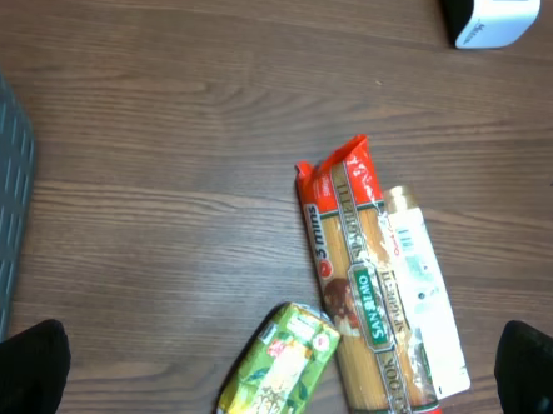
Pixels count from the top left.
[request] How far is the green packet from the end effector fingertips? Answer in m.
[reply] 0.287 metres
